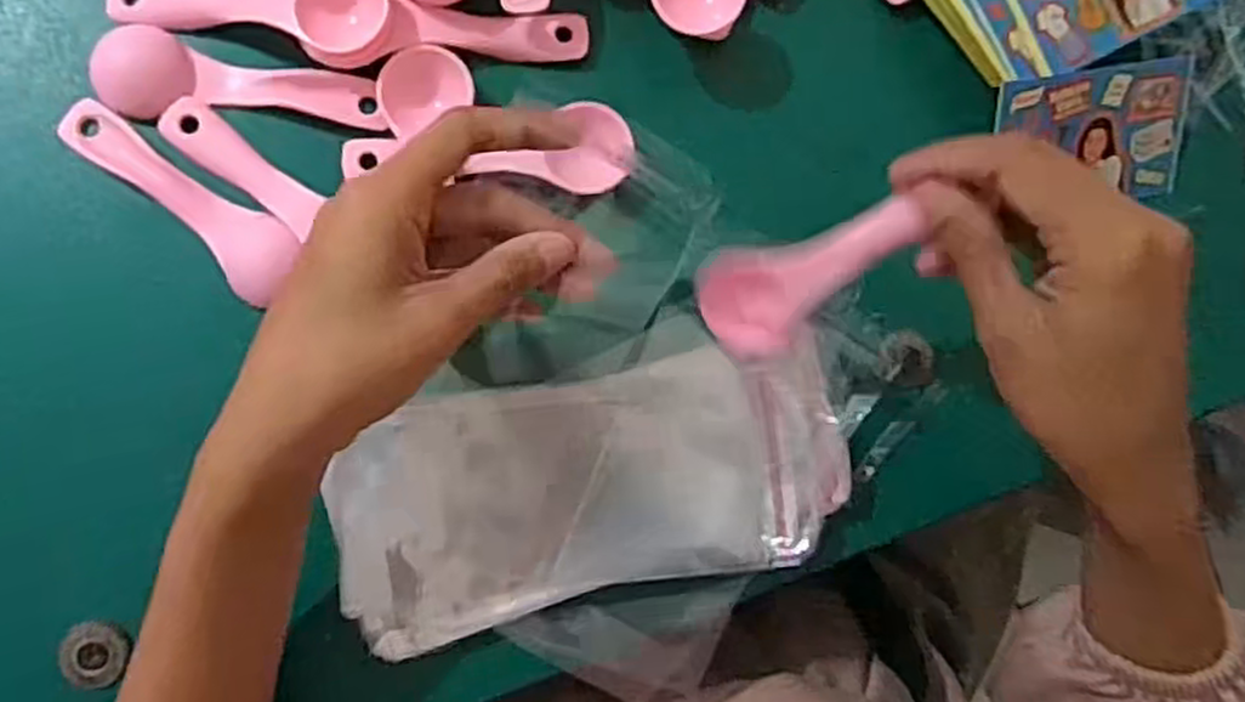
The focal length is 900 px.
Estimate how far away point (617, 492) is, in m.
0.342
